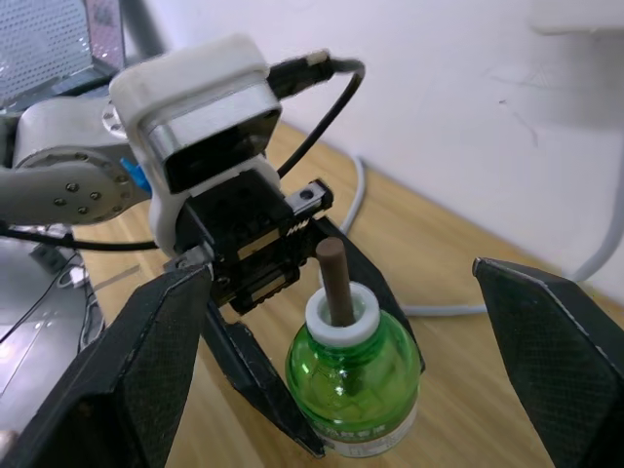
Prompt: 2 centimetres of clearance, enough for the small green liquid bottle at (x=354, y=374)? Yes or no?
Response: No.

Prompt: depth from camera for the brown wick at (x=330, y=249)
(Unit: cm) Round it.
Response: About 10 centimetres.

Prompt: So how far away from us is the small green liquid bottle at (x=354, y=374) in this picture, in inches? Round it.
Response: About 5 inches.

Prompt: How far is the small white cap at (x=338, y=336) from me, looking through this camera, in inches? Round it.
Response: About 4 inches.

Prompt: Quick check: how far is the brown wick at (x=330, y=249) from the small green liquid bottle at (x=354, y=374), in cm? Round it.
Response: About 5 centimetres.

